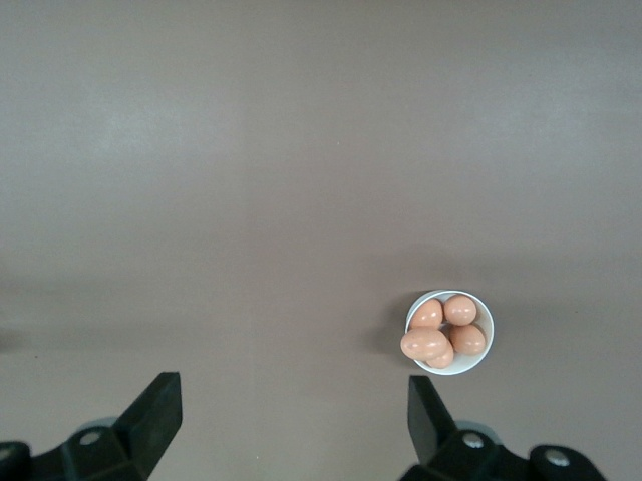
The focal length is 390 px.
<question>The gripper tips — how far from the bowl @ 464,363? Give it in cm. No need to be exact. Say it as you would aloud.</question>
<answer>forty-three centimetres</answer>
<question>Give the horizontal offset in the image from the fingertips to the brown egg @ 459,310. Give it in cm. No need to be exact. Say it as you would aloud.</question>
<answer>right: nineteen centimetres</answer>
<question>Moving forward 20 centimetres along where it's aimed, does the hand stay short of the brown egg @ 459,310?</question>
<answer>yes</answer>
